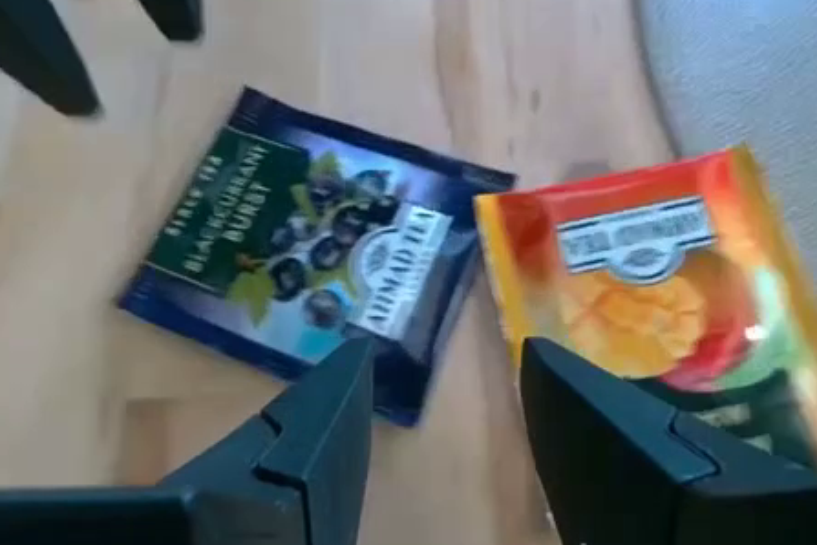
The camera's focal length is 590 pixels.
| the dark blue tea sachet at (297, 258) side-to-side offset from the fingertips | Left: 3.5 cm |
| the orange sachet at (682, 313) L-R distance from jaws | Right: 5.0 cm |
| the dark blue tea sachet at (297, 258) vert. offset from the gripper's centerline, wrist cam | Up: 0.7 cm |
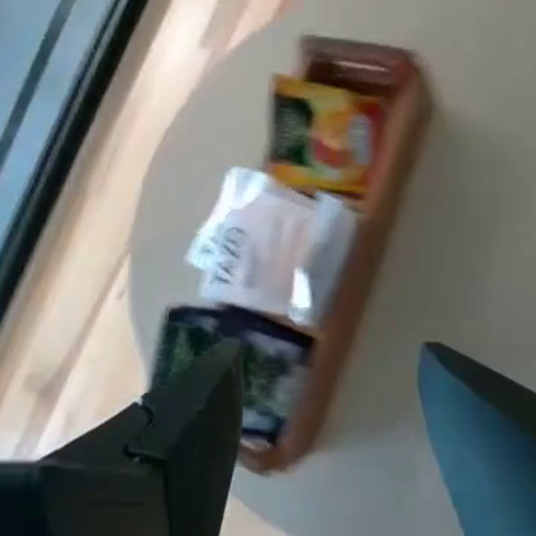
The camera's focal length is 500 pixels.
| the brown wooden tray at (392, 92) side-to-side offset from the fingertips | Right: 4.4 cm |
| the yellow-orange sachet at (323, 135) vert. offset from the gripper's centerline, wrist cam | Up: 3.6 cm |
